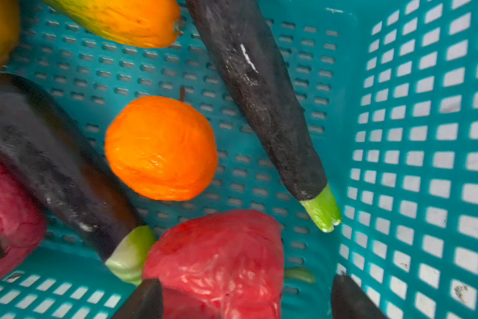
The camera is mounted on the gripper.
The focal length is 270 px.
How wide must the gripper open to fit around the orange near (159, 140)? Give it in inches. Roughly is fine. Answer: 2 inches.
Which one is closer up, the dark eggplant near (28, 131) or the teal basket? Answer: The teal basket.
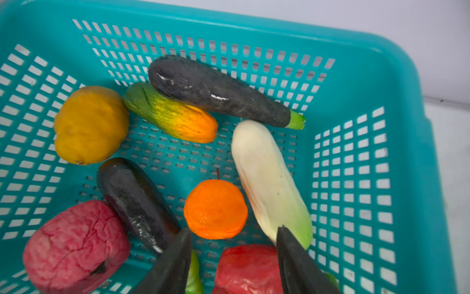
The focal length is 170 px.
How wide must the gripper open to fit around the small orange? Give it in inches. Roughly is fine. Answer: 2 inches.
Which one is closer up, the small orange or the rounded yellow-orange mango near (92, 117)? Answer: The small orange.
